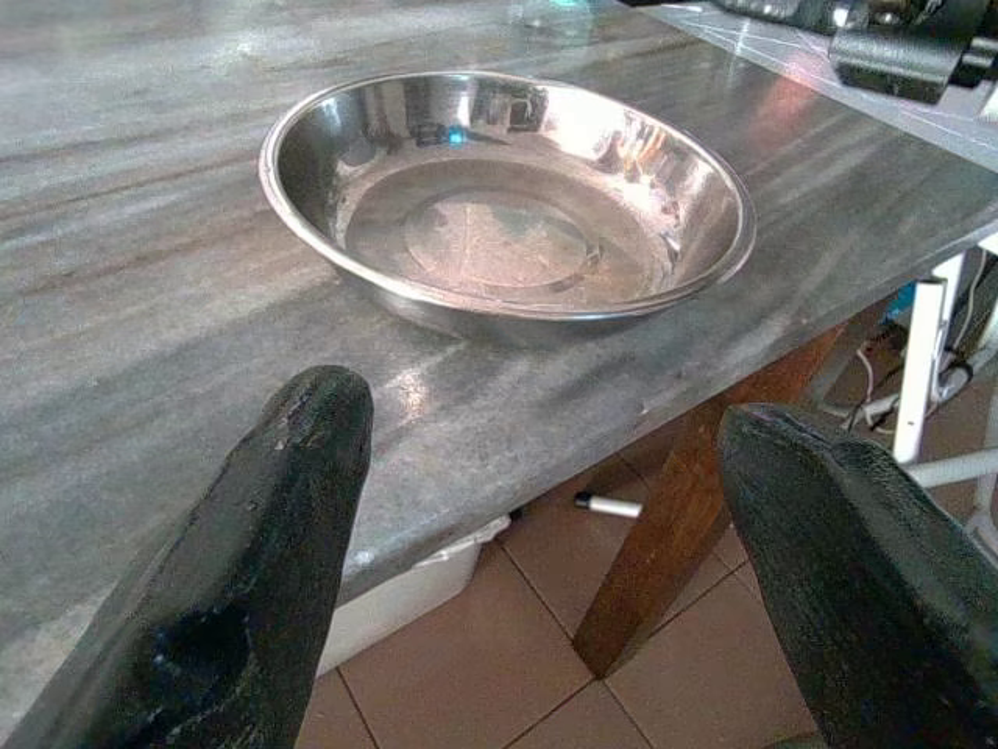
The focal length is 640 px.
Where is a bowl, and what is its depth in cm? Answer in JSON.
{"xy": [509, 203], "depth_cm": 25.3}
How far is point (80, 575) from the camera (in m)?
0.131
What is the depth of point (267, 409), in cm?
8.6
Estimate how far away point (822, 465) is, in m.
0.077
